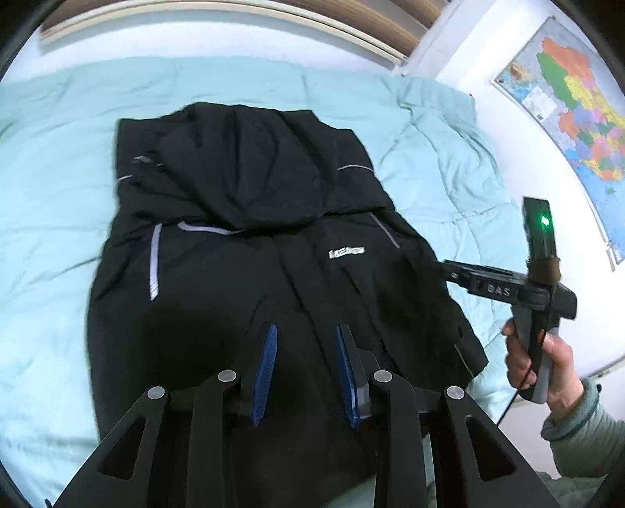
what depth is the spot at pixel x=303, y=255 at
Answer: ~29.5 centimetres
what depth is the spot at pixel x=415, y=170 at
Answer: ~57.9 centimetres
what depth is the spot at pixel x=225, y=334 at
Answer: ~20.9 centimetres
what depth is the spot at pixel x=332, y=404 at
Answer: ~20.7 centimetres
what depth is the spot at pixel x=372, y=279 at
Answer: ~31.6 centimetres
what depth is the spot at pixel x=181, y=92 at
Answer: ~40.4 centimetres
